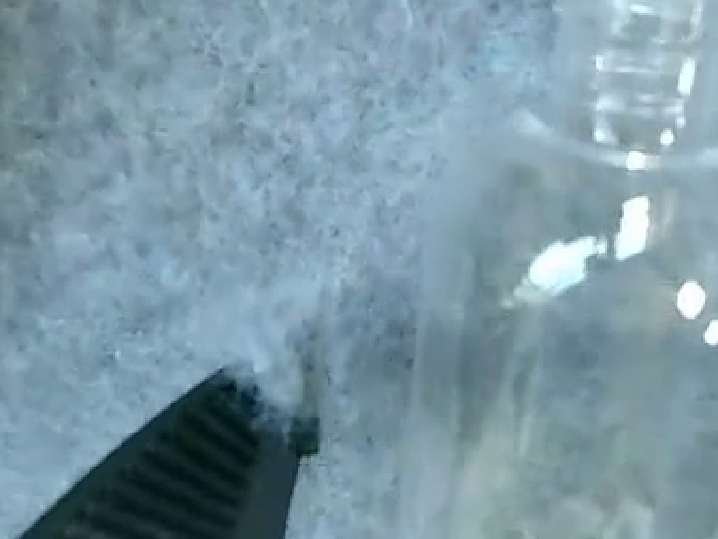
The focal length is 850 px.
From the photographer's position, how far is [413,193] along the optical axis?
0.119 m

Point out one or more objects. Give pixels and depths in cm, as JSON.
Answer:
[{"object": "uncapped bottle", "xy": [624, 242], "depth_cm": 11.4}]

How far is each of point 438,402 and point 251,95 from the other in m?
0.056

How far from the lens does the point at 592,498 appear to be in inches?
5.20

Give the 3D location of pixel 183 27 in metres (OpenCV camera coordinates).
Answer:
(-0.023, -0.032, 0.110)

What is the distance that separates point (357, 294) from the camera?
12.7 centimetres

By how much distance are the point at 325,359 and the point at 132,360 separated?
3.0 centimetres

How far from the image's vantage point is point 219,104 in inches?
4.50

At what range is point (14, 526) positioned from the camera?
0.505ft

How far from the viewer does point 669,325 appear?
0.391ft

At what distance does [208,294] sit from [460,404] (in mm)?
42

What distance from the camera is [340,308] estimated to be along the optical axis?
128 mm

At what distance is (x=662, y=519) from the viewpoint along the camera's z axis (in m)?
0.135

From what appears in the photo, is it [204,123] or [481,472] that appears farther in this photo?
[481,472]

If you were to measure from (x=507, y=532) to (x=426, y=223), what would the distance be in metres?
0.053

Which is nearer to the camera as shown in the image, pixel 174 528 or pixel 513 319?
pixel 174 528

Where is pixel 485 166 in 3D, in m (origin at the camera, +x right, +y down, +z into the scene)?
(0.017, -0.014, 0.116)
